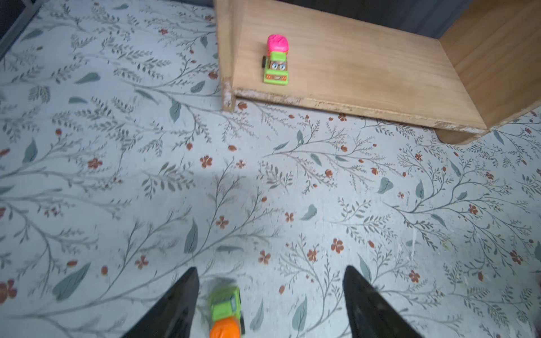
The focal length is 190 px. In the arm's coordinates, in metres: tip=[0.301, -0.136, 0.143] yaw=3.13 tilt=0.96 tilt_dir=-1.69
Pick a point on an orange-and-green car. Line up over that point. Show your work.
Orange-and-green car: pixel (227, 310)
Where the gripper would land: (250, 277)
Offset right in the picture ≈ -0.022 m
Offset up in the picture ≈ -0.023 m
Picture right, in the arm's axes = (cos(yaw), sin(yaw)) = (cos(3.13), sin(3.13)) = (-1.000, 0.012)
Picture up, in the arm's axes = (-sin(yaw), cos(yaw)) = (-0.012, -1.000)
Move = offset right × picture right + offset up × picture up = -0.022 × (-1.000, 0.012) + (-0.023) × (-0.012, -1.000) = (0.022, 0.023) m
Goal = tip + move = (0.301, -0.136) + (0.022, 0.023) = (0.323, -0.113) m
Length of the move = √(0.022² + 0.023²) = 0.032 m
Lined up to begin with (within 0.02 m)? 0.032 ≥ 0.02, so no
